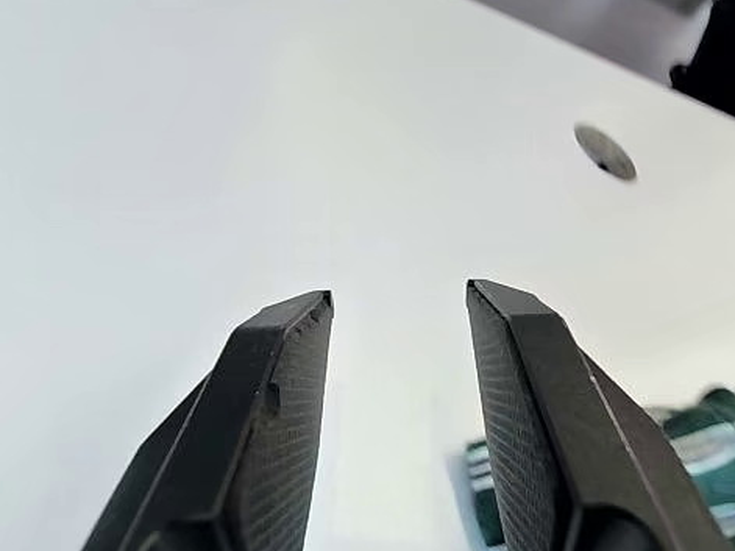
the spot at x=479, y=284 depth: 0.096 meters
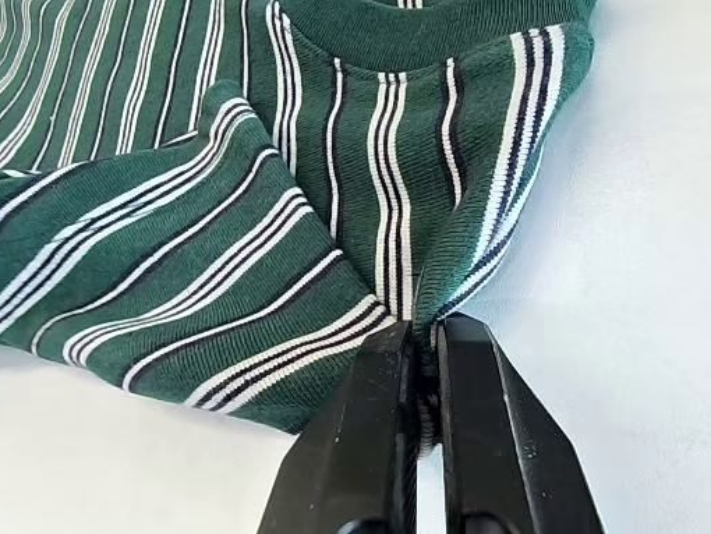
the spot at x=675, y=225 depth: 0.103 meters
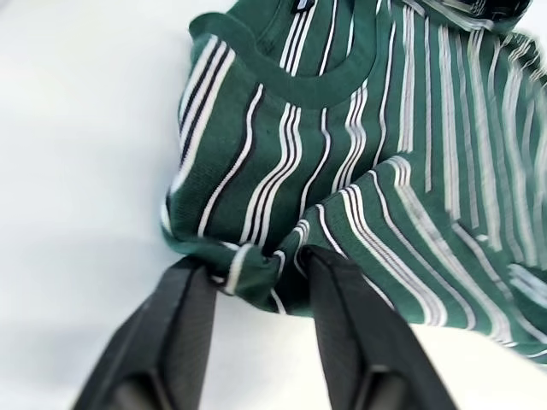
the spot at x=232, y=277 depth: 0.083 meters
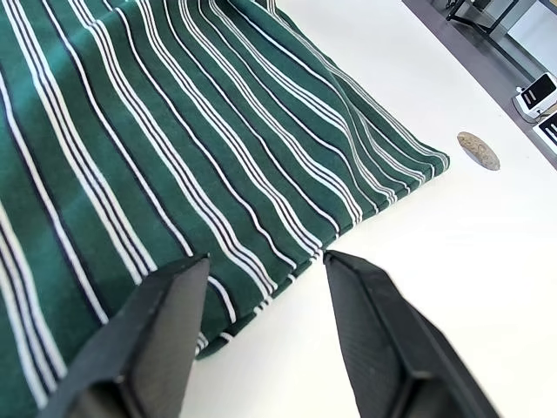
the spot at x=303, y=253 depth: 0.148 meters
